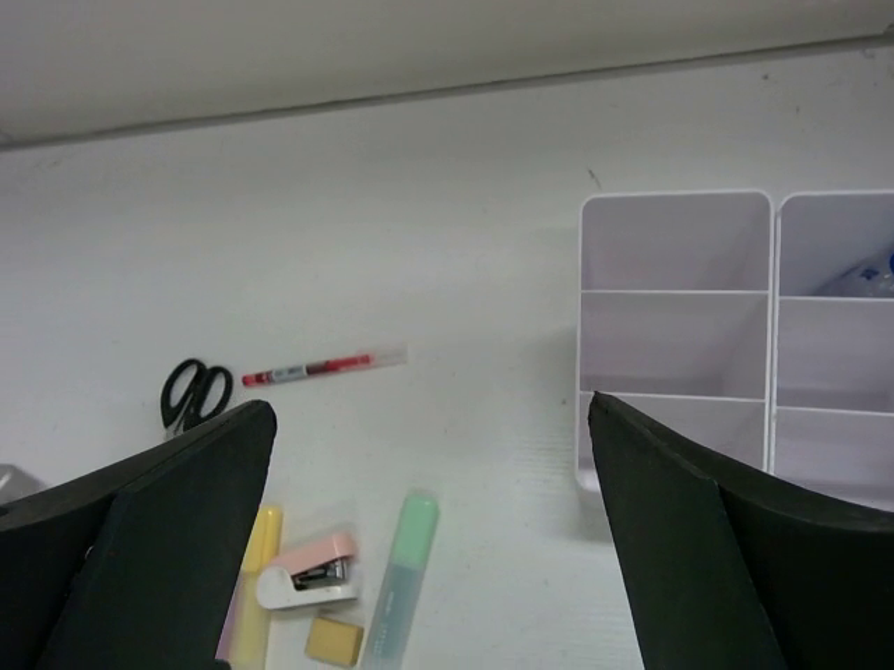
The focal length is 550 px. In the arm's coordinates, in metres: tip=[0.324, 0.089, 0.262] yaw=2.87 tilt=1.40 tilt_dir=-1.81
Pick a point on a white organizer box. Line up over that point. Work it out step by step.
White organizer box: pixel (675, 244)
Going straight down, the gripper lands at: (530, 551)
Offset right in the image ≈ 0.107 m
Offset up in the image ≈ 0.144 m
Image right, in the arm's axes = (cos(yaw), sin(yaw)) = (cos(2.87), sin(2.87)) = (-0.963, 0.268)
Image up, in the arm's axes = (-sin(yaw), cos(yaw)) = (-0.268, -0.963)
Move = offset right · image right + offset up · image up = 0.107 · (-0.963, 0.268) + 0.144 · (-0.268, -0.963) = (-0.142, -0.110) m
Goal = tip + move = (0.324, 0.089) + (-0.142, -0.110) = (0.182, -0.021) m
Length of the move = √((-0.142)² + (-0.110)²) = 0.180 m
Lined up before moving (within 0.02 m)? 0.180 ≥ 0.02, so no
